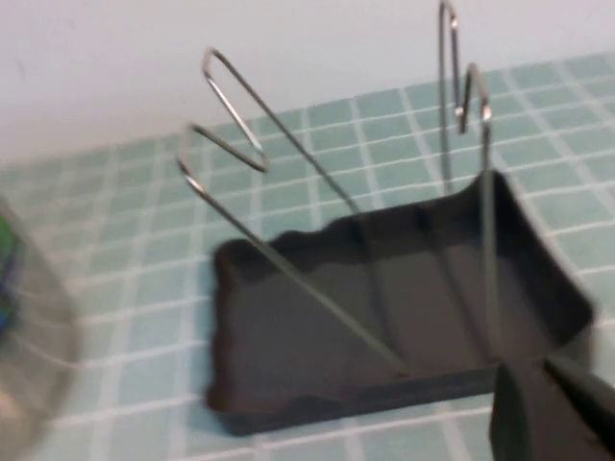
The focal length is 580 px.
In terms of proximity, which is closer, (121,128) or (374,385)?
(374,385)

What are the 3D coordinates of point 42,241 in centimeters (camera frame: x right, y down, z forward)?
(-22.6, -0.1, 50.6)

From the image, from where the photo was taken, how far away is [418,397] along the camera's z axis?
12.19 inches

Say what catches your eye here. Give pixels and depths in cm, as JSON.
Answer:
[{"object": "rack", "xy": [384, 316], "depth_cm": 37.5}]

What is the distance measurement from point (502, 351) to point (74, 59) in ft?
1.54

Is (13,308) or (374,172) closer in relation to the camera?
(13,308)

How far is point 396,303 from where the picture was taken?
1.252ft

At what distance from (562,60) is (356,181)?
0.27 meters

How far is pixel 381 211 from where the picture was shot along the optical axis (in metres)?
0.42

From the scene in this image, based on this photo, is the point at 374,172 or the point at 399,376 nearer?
the point at 399,376

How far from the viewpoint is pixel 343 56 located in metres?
0.58

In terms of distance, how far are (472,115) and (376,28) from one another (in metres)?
0.13

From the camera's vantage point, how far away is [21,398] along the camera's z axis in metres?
0.34

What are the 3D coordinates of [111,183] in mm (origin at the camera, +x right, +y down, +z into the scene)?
(-184, -56, 558)

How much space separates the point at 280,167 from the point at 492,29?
0.26 m

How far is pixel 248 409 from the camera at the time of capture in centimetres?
31.1

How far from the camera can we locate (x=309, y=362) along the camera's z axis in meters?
0.35

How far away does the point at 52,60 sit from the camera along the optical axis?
56.3 centimetres
